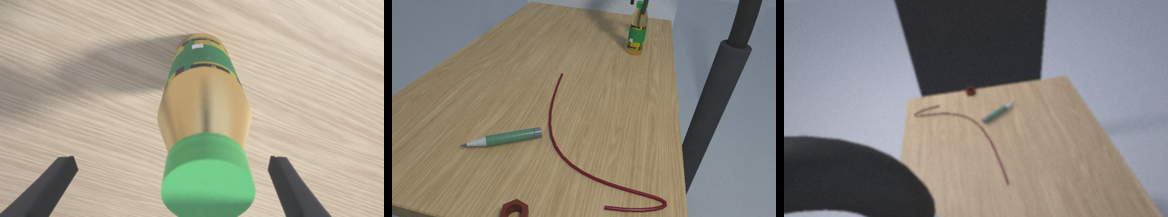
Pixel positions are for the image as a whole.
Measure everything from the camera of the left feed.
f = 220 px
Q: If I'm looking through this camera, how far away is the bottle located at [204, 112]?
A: Around 3 inches.
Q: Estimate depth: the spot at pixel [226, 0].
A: The camera is 7 inches from the spot at pixel [226, 0].
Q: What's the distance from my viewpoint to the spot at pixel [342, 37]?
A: It's roughly 7 inches from the lens.
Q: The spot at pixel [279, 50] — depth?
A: It's 7 inches away.
